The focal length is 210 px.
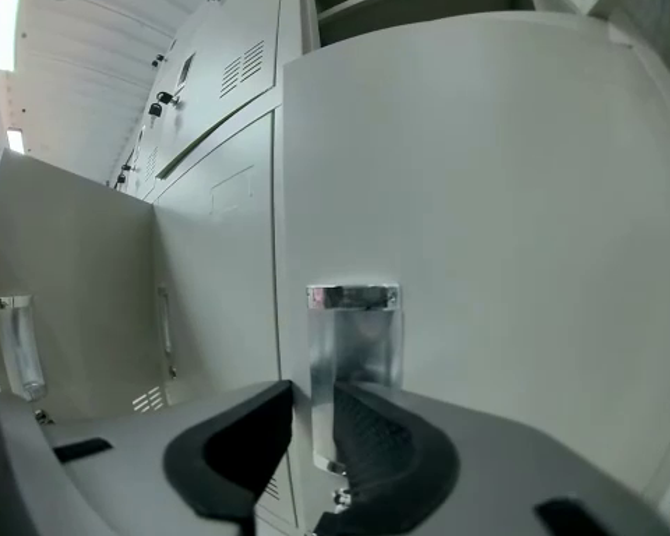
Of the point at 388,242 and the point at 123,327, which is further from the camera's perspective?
the point at 123,327

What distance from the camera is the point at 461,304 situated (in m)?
0.09

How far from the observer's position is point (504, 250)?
0.275 feet

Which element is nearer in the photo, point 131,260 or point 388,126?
point 388,126

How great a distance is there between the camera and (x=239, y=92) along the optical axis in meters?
0.17

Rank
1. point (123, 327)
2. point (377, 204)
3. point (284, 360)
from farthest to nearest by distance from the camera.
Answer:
point (123, 327)
point (284, 360)
point (377, 204)

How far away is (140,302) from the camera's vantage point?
23.8 cm

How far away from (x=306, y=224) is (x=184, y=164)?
222 mm

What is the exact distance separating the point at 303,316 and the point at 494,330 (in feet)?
0.34

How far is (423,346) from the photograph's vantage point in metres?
0.10

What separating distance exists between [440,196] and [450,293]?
0.154ft

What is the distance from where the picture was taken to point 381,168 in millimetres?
111

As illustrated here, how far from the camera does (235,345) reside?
6.36 inches

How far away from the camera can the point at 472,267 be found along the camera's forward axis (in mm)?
90

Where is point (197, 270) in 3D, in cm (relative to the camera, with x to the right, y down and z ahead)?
(-14.1, 0.1, 19.1)

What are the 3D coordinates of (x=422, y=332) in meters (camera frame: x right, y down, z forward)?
(0.044, 0.032, 0.099)

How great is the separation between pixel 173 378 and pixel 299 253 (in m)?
0.29
